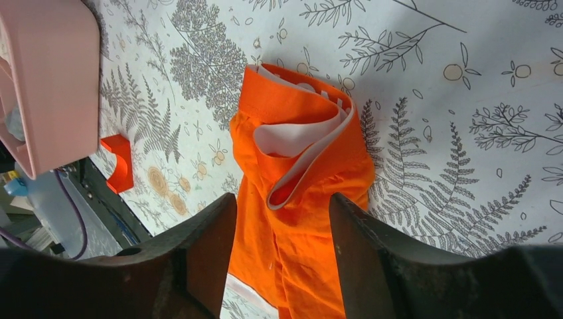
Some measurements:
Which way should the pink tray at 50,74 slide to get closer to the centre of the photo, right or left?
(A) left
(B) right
B
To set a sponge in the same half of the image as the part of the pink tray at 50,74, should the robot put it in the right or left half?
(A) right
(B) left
B
